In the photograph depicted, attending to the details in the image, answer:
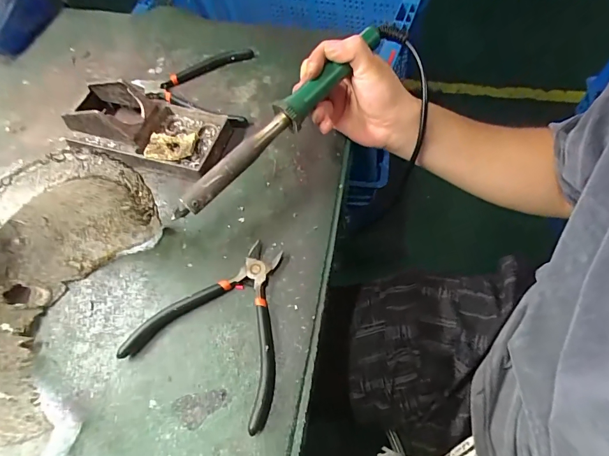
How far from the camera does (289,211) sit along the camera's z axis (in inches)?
14.89

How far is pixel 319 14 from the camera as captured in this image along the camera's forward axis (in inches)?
36.31

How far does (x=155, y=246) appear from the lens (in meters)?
0.366

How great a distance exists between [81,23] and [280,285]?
1.581 ft

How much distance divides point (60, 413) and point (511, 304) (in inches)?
17.12

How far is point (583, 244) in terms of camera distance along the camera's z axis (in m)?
0.337

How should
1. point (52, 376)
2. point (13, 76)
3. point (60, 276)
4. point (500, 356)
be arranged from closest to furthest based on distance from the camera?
point (52, 376) < point (60, 276) < point (500, 356) < point (13, 76)

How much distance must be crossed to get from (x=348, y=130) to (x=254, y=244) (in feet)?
0.527

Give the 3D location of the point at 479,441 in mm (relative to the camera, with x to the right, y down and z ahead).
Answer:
(175, 213, 382)

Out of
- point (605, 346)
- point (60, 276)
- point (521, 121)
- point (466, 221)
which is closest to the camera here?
point (605, 346)

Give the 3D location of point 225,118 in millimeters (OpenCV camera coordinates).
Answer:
(-86, -119, 417)

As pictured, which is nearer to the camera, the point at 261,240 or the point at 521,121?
the point at 261,240

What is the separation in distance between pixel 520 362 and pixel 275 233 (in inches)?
10.27

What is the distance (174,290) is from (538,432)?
13.30 inches

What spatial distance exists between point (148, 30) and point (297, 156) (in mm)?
276

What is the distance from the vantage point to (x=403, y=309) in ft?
1.433

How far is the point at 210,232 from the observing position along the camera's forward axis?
14.54 inches

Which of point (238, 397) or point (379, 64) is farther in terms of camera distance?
point (379, 64)

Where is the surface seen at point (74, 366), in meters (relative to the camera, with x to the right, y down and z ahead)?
(-0.190, 0.115, 0.317)

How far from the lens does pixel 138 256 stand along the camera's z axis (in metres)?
0.361

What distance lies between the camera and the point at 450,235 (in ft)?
3.773

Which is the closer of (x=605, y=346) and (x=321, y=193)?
(x=605, y=346)

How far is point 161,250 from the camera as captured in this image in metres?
0.361
